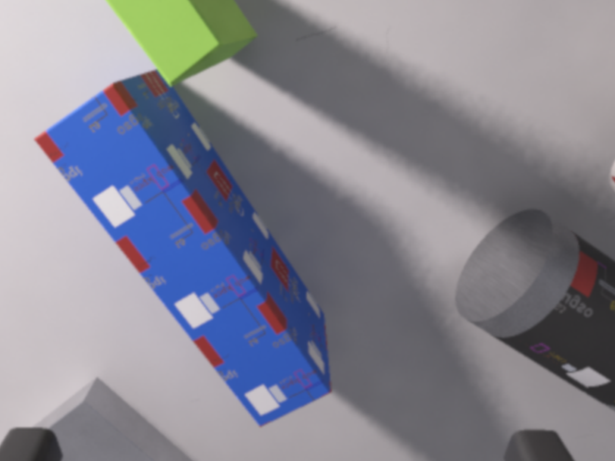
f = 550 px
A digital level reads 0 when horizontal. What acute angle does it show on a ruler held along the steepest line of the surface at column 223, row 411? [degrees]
About 0°.
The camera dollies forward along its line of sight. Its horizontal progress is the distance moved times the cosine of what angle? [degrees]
About 70°.
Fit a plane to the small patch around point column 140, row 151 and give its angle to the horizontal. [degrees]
About 0°.
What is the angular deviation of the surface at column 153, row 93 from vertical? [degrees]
About 0°.
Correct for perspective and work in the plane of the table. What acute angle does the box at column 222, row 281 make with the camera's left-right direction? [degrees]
About 59°.
